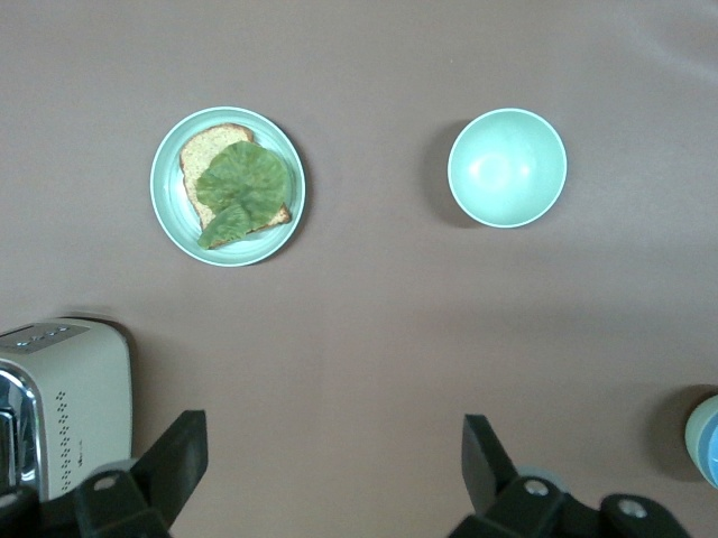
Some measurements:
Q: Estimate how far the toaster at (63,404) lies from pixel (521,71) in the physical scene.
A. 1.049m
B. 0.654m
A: B
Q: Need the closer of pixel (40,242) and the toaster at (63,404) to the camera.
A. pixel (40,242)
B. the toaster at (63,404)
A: B
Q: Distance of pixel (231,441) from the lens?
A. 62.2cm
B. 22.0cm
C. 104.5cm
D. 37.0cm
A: A
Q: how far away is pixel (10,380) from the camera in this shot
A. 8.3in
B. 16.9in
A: B
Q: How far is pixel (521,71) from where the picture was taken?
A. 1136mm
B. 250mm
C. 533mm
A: C
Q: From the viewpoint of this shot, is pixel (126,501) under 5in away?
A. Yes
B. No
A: A
